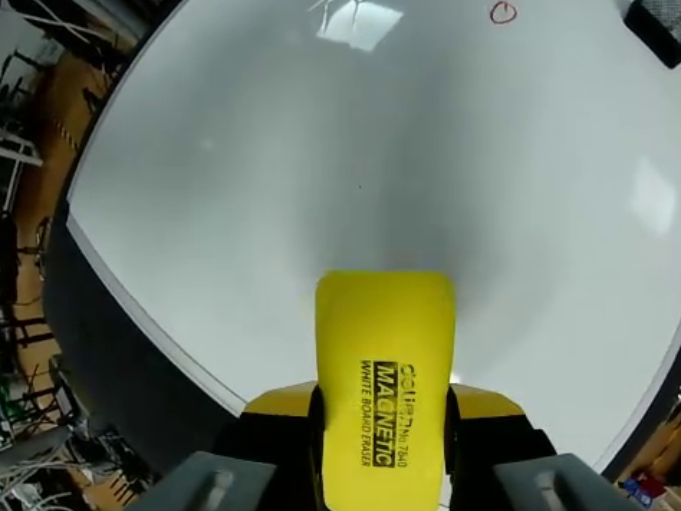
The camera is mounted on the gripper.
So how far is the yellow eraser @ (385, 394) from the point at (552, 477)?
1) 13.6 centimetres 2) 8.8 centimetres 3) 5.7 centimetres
3
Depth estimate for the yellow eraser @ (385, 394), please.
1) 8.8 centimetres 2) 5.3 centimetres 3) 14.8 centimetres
1
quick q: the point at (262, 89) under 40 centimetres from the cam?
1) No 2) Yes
2
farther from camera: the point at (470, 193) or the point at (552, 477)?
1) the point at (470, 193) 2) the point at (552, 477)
1
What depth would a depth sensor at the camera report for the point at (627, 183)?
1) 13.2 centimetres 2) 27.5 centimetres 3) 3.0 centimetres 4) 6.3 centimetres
1
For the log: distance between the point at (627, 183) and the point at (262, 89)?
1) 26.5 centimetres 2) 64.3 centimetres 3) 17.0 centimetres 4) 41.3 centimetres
1
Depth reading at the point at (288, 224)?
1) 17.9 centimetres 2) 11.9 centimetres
1
